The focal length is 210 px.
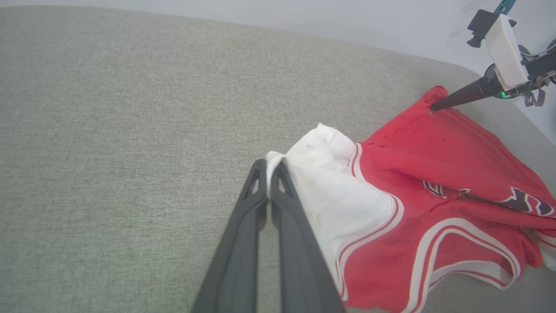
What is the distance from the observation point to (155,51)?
27.4cm

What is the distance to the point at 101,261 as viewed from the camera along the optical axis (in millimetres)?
141

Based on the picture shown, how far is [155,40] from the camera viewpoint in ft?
0.95

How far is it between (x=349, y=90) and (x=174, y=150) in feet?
0.80

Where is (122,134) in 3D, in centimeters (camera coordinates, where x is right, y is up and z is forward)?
(-14.2, 1.4, 19.2)

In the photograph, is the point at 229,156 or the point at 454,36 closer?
the point at 229,156

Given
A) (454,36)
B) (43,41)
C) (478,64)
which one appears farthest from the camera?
(478,64)

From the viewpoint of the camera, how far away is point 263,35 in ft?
1.16

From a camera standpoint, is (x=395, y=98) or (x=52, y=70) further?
(x=395, y=98)

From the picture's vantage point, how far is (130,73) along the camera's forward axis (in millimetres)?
238

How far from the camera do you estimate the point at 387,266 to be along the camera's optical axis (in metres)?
0.17

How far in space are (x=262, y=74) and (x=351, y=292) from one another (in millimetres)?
257

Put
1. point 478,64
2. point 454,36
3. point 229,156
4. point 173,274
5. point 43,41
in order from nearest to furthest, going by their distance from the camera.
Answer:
point 173,274
point 229,156
point 43,41
point 454,36
point 478,64

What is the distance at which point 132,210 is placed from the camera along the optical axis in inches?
6.34

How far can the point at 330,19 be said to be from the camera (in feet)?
1.92

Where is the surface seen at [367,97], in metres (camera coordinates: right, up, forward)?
(0.129, 0.075, 0.307)

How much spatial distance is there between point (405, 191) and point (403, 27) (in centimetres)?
63.8

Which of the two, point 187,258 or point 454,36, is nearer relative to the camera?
point 187,258

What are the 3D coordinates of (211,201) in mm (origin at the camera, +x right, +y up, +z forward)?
(-56, -43, 179)

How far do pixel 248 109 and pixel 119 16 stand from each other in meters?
0.28

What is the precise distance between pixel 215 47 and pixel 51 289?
30.4cm

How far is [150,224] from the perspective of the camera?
6.28 inches

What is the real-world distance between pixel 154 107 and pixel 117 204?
10.2 centimetres
